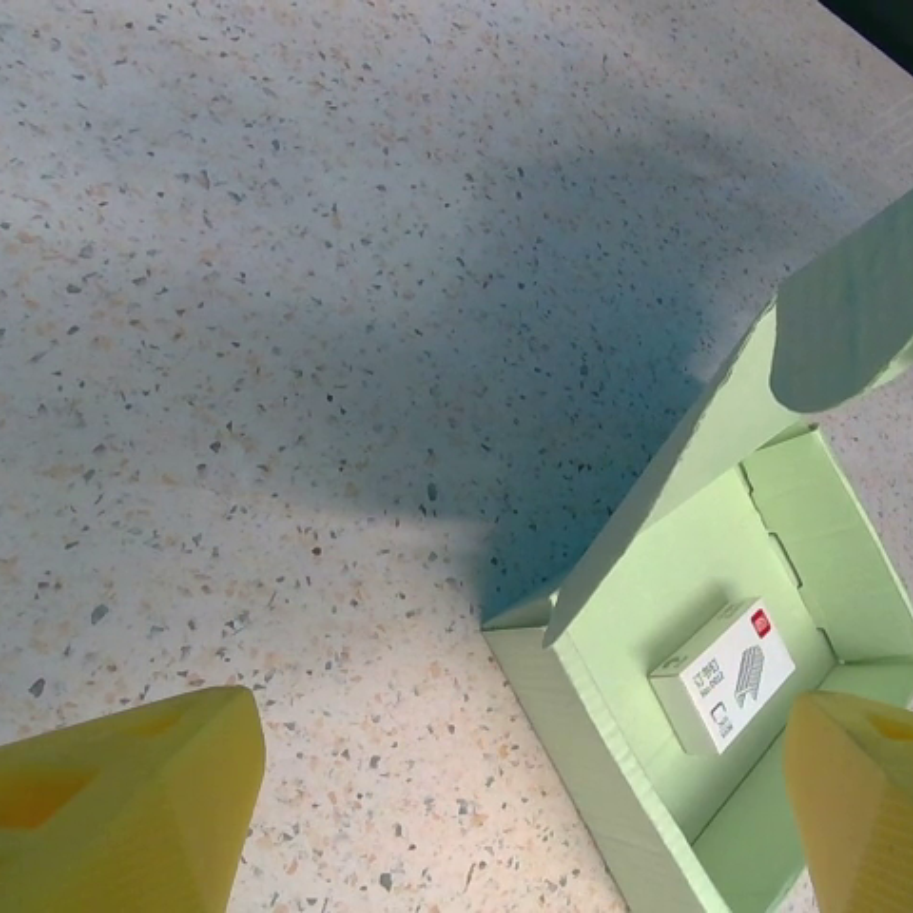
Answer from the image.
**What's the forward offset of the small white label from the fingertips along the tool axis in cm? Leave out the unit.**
12.9

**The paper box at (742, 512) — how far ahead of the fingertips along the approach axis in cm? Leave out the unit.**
19.6

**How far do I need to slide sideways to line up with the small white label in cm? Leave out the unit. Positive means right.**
7.5

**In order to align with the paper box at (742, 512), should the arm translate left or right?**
right

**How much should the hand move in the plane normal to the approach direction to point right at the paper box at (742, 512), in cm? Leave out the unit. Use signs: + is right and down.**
9.0, 8.7

